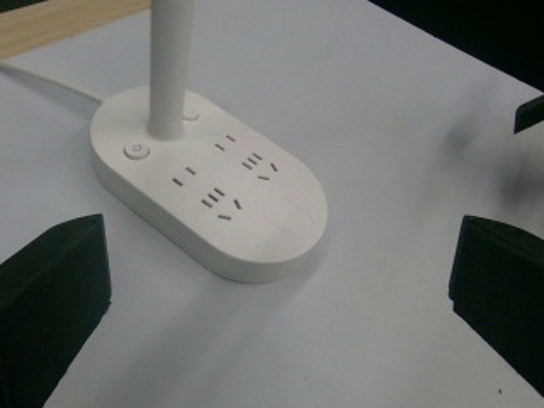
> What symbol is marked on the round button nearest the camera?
It has a power symbol on it.
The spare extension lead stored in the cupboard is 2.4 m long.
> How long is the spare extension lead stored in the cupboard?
2.4 m
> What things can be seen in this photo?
A white base with power sockets, an upright pole, a round button and a cable are in view, along with dark gripper fingers at the edges.
> The surface at x=14, y=114 and the round button at x=133, y=152: distance? Tell me briefly.
Straight line: 11.5 cm.
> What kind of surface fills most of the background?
A plain, pale grey-white tabletop
